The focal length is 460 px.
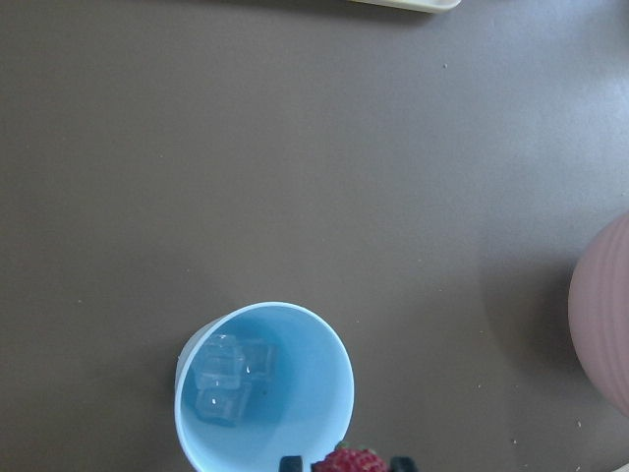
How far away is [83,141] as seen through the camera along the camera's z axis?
24.9cm

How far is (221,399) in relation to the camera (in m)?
0.25

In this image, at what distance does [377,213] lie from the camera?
31.9 centimetres

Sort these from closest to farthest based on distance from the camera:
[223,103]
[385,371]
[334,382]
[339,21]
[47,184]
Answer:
[334,382], [47,184], [223,103], [385,371], [339,21]

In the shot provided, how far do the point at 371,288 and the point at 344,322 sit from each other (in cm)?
3.0

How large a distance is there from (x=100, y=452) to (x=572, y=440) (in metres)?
0.35

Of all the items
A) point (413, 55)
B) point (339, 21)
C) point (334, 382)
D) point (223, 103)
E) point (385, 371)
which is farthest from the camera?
point (413, 55)

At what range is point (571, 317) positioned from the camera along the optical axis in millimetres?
359

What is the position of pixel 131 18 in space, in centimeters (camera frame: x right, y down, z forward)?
(-10.8, -13.0, 26.8)

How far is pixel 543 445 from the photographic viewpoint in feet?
1.15

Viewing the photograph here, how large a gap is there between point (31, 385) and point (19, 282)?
2.03 inches

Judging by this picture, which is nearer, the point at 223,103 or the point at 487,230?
the point at 223,103

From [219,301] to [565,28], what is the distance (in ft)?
1.35

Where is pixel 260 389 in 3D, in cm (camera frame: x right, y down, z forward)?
(-3.0, 8.4, 25.4)

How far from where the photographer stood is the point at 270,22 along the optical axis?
0.30m

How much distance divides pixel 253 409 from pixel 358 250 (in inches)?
4.79

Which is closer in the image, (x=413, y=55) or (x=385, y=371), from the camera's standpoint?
(x=385, y=371)

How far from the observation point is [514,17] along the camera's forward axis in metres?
0.40

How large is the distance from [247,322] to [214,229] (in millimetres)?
59

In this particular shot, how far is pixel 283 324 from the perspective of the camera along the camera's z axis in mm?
224

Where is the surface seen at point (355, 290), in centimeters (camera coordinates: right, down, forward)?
(2.7, 3.5, 30.4)

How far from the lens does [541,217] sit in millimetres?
384

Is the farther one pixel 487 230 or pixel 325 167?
pixel 487 230
